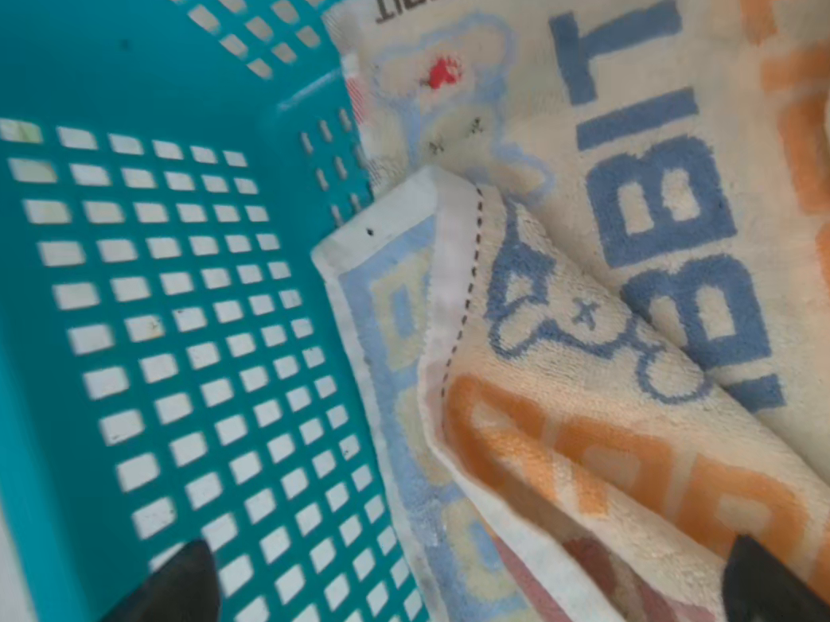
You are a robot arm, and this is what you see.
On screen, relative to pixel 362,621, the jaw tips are higher.
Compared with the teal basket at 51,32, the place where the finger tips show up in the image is lower.
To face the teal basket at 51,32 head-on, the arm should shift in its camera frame up.
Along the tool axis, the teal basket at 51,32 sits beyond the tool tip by 3.7 inches.
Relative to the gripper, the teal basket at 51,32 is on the left.
